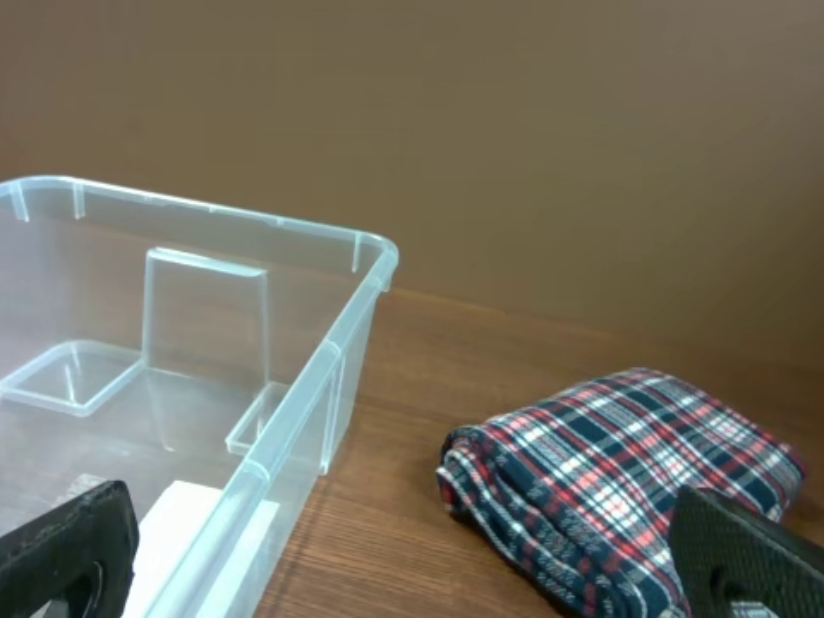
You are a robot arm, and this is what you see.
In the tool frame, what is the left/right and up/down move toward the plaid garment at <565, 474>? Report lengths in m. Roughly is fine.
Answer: You'd move 0.08 m to the right and 0.15 m down.
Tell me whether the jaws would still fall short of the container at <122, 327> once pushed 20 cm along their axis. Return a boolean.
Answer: True
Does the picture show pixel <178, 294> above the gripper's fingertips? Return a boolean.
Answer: True.
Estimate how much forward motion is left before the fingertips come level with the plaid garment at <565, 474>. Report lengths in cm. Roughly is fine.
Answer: Still 18 cm.
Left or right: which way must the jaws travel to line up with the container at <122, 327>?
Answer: From what I can see, left.
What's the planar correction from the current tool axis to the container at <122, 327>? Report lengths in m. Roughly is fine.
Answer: To center the container at <122, 327> on the tool axis, the gripper moves 0.23 m to the left and 0.12 m down.
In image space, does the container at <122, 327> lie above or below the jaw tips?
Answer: In the image, the container at <122, 327> is above the jaw tips.
